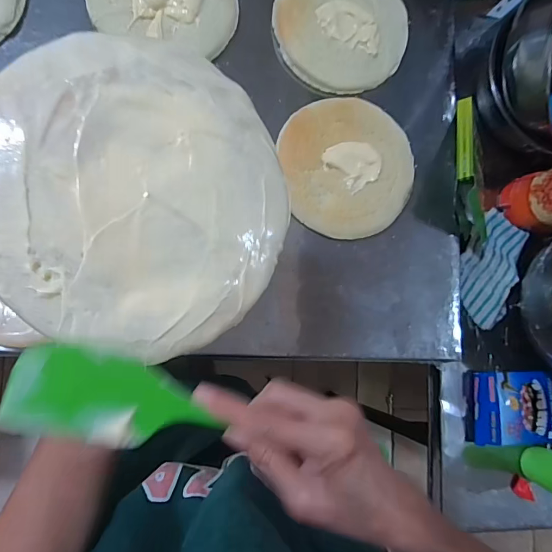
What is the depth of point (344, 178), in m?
0.552
